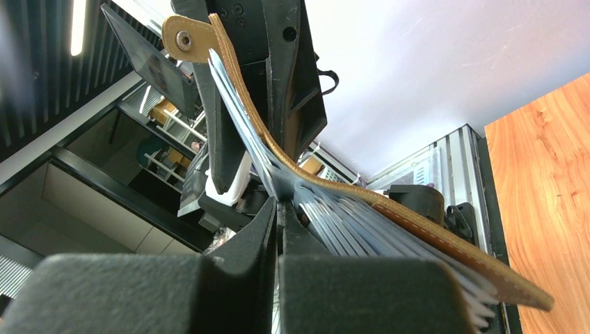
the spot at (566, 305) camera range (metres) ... 0.31
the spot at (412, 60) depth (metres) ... 0.57
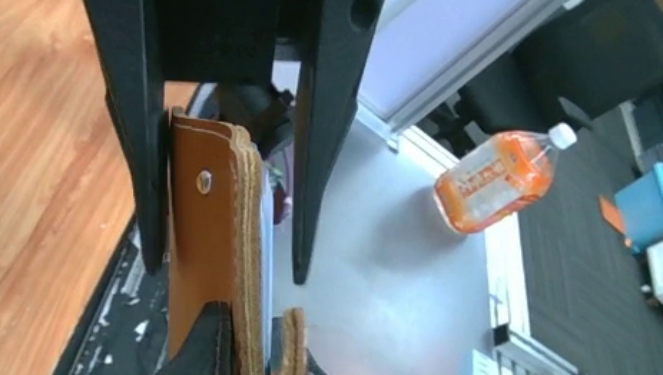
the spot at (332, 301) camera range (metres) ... 0.70
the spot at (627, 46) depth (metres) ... 2.54
